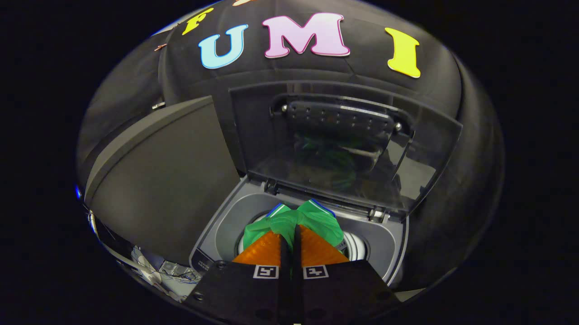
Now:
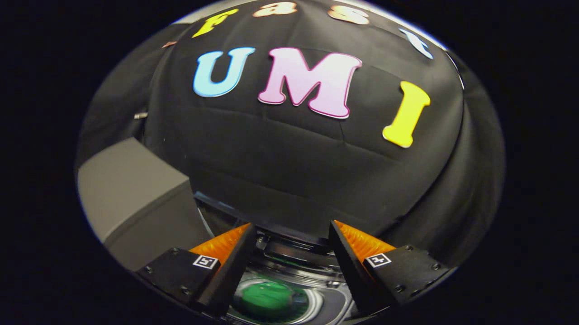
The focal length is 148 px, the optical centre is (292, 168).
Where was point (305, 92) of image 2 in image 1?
[305, 42]
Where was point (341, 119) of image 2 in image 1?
[344, 56]
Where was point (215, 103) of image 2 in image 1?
[228, 70]
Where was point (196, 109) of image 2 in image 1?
[212, 80]
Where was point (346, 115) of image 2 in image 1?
[348, 52]
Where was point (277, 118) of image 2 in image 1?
[287, 67]
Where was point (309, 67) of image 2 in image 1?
[301, 26]
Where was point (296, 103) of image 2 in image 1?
[299, 51]
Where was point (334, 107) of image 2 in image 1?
[334, 48]
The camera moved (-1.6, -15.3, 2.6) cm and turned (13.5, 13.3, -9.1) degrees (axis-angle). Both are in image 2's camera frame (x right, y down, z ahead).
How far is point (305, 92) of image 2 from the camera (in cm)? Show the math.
Match in image 1: (305, 42)
Lens distortion: too large to triangulate
Estimated depth ≈ 48.7 cm
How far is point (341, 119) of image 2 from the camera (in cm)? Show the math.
Match in image 1: (344, 56)
Lens distortion: too large to triangulate
Estimated depth ≈ 50.8 cm
